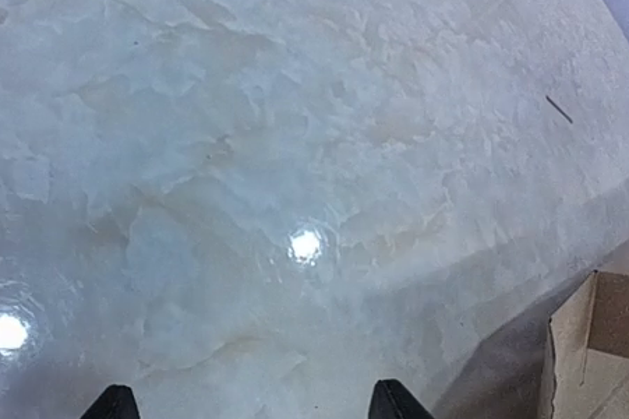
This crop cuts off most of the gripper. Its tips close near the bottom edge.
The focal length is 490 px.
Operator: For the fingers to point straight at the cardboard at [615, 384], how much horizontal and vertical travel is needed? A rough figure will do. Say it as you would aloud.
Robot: Right twenty-four centimetres, down fifteen centimetres
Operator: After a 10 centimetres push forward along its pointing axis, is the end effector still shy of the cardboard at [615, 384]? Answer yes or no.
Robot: No
